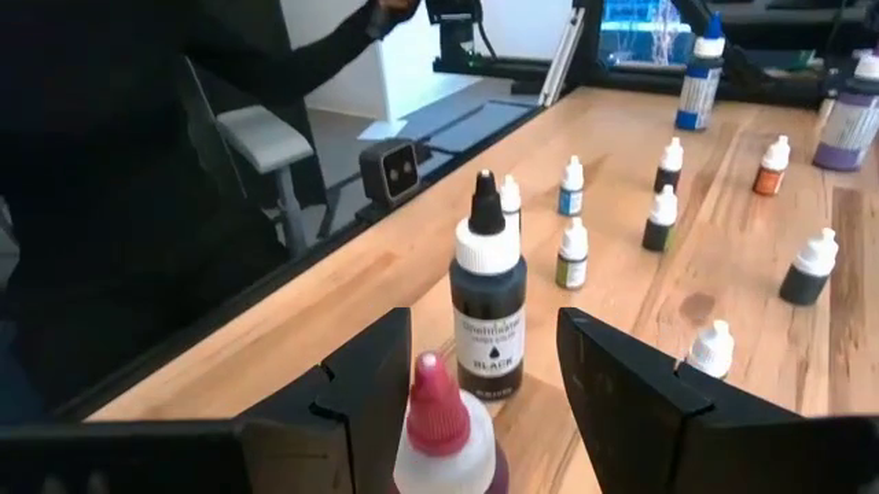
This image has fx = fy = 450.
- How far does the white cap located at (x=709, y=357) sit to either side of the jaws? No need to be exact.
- Right 109 millimeters
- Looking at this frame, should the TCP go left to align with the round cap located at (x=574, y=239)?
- Nope
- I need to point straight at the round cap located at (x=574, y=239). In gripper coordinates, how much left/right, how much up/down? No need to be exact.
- Right 70 millimeters, then down 37 millimeters
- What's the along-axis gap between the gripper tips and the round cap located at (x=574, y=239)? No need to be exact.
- 170 millimeters
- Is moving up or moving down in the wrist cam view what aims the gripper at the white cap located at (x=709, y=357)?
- Down
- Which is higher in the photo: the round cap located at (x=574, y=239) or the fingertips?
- The round cap located at (x=574, y=239)
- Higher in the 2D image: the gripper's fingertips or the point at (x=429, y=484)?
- The gripper's fingertips
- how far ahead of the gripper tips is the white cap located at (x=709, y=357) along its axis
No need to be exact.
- 76 millimeters
